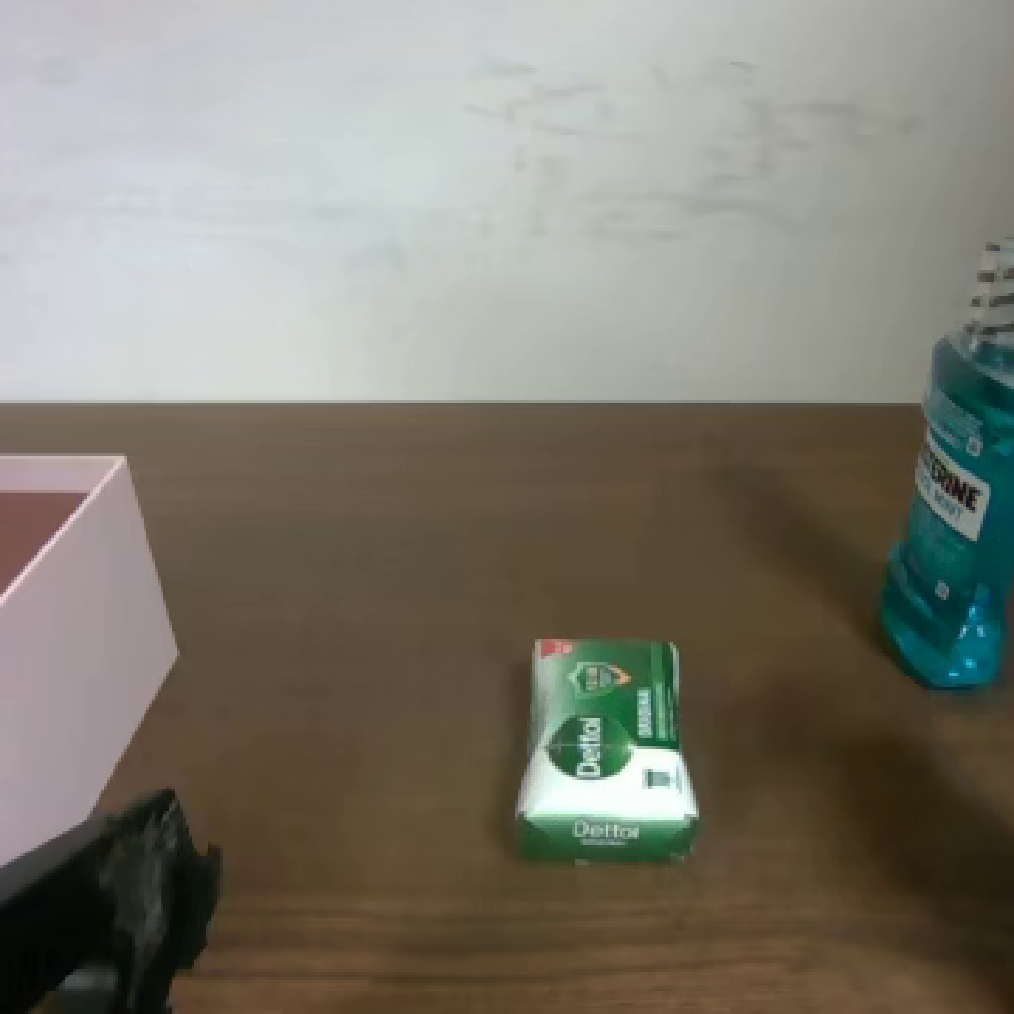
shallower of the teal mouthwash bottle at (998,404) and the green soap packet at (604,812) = the green soap packet
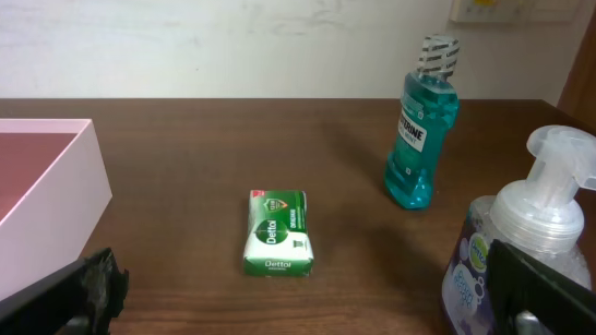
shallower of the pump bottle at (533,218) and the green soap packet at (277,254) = the pump bottle
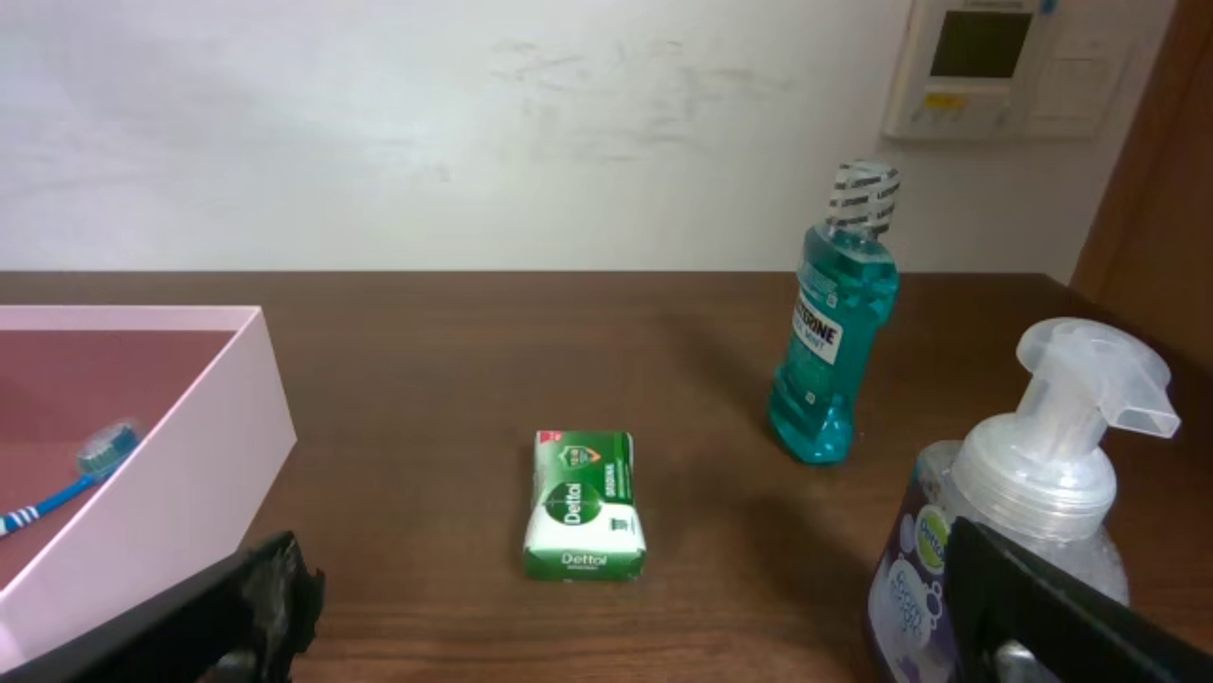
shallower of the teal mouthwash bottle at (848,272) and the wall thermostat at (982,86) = the teal mouthwash bottle
